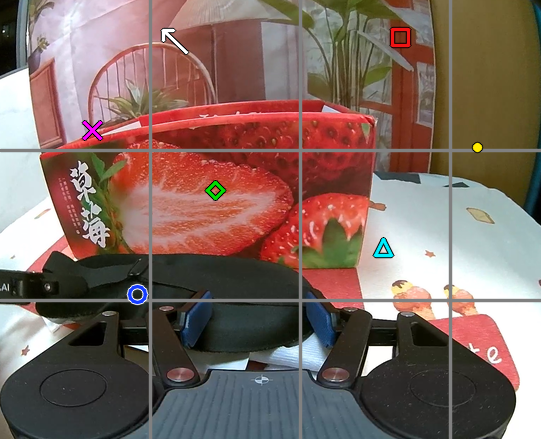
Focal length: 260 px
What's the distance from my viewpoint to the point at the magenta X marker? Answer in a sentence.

The camera is separated from the point at the magenta X marker by 65.0 cm.

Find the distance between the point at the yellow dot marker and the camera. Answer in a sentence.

Looking through the camera, the point at the yellow dot marker is about 47.6 cm away.

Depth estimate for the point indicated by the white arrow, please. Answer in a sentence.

The range from the camera to the point indicated by the white arrow is 50.0 cm.

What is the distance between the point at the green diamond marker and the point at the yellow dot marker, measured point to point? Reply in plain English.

Straight-line distance, the point at the green diamond marker to the point at the yellow dot marker: 62.9 cm.

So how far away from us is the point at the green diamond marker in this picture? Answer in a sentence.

Along the camera's viewing axis, the point at the green diamond marker is 20.2 cm out.

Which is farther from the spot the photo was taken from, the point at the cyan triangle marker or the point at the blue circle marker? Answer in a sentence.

Comparing the point at the blue circle marker and the point at the cyan triangle marker, the more distant object is the point at the cyan triangle marker.

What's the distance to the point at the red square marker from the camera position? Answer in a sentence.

From where the picture was taken, the point at the red square marker is about 44.7 cm away.

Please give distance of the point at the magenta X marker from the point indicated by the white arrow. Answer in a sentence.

Measured point to point, the point at the magenta X marker and the point indicated by the white arrow are 37.5 cm apart.

